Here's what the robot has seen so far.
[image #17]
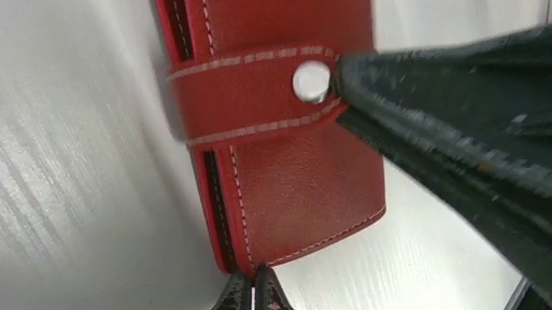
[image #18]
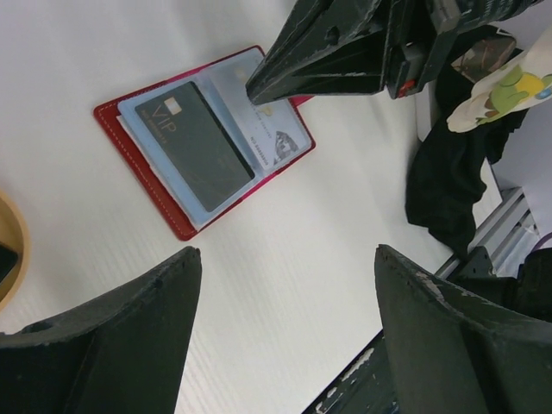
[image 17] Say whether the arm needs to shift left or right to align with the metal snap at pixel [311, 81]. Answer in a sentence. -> For the metal snap at pixel [311, 81], it's right.
